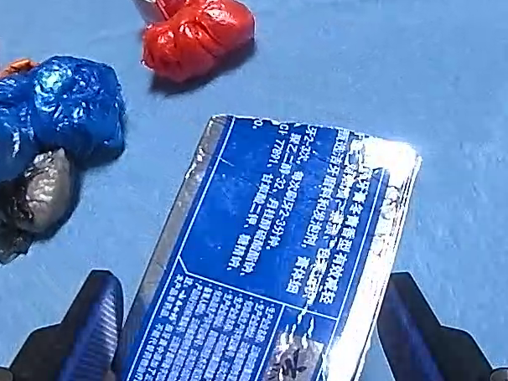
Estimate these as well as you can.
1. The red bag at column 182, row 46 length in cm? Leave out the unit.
8
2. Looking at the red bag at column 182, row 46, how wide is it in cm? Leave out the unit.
5
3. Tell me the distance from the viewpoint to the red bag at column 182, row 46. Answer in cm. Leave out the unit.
33
